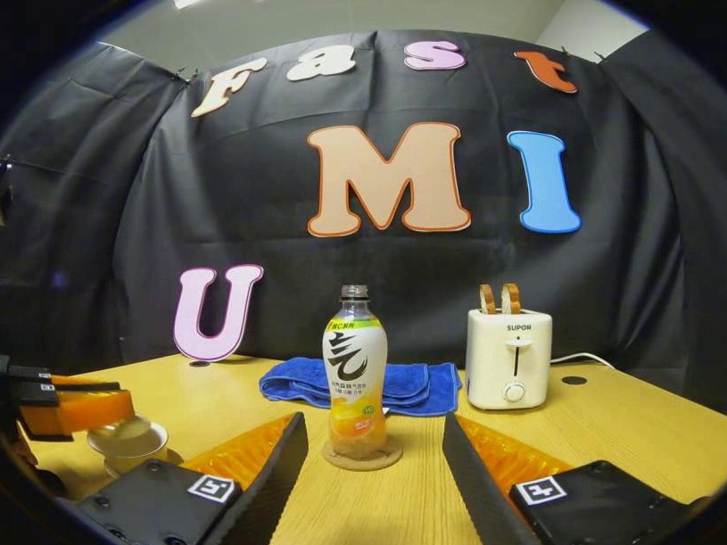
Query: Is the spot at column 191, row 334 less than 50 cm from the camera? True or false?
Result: false
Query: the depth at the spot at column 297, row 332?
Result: Estimated at 71.1 cm.
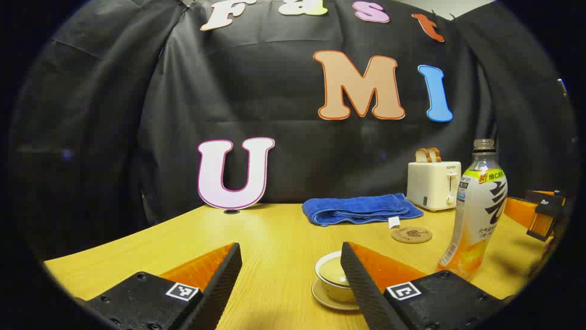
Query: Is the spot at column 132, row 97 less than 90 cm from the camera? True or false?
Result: true
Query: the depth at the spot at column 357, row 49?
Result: Estimated at 60.6 cm.
